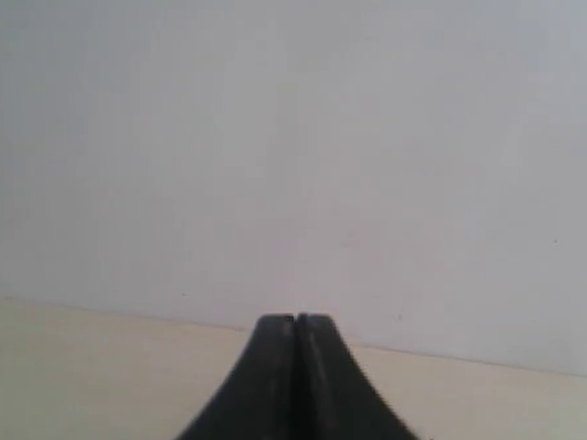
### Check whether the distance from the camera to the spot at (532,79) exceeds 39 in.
No.

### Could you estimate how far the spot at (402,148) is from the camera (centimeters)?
66.2 cm.

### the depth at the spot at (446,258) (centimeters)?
71.7 cm.

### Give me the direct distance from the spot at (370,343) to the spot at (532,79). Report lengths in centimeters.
34.3 cm.

